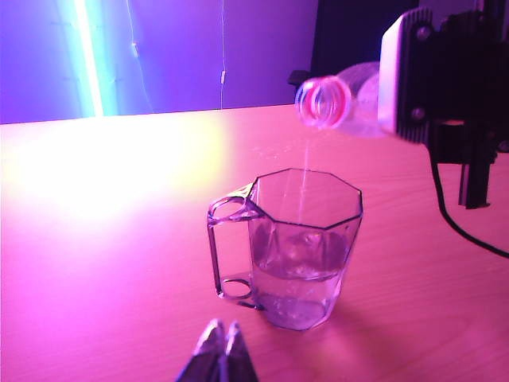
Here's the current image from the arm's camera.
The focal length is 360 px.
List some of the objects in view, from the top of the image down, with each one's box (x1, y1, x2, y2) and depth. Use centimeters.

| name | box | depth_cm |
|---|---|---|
| neon tube light | [74, 0, 103, 116] | 155.2 |
| black chair | [287, 0, 418, 90] | 168.7 |
| clear plastic pitcher | [208, 169, 363, 330] | 22.4 |

